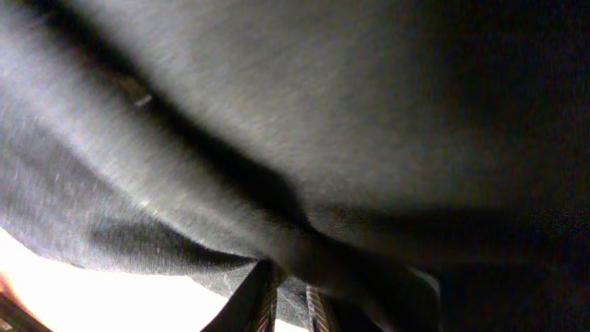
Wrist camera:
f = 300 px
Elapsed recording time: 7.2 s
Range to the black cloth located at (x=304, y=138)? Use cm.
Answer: About 6.7 centimetres.
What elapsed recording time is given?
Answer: The elapsed recording time is 7.2 seconds.
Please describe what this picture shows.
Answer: The picture is a blurry close-up of dark, folded fabric above a bright surface, with dark gripper fingers at the bottom edge.
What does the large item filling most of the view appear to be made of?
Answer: Fabric
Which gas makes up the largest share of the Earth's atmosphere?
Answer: Nitrogen makes up the largest share of the Earth's atmosphere.
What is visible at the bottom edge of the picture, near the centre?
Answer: Dark gripper fingers
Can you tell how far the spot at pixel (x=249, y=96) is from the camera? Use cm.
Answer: About 6.6 centimetres.
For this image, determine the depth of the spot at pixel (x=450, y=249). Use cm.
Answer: About 6.8 centimetres.
